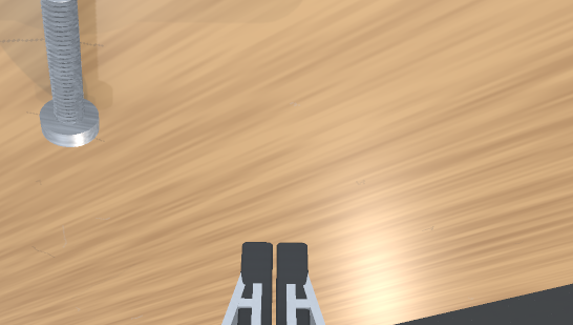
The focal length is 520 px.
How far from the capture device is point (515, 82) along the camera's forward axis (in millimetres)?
180

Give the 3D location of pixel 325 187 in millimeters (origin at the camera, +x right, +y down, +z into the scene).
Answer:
(17, 11, 221)

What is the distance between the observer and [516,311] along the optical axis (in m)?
2.17

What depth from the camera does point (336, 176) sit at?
215 mm

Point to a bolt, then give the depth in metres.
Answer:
(65, 70), 0.158 metres

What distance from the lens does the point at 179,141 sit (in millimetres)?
200

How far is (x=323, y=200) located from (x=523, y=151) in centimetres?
8.1

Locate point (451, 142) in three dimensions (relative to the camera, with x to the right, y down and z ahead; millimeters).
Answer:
(63, -7, 201)

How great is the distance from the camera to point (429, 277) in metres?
0.28

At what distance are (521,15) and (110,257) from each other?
21.0cm

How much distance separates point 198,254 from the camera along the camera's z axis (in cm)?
25.9

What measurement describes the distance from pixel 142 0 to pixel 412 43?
85mm

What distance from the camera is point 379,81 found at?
17.9 cm

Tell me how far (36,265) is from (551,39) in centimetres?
25.4

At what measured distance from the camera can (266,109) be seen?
0.618ft
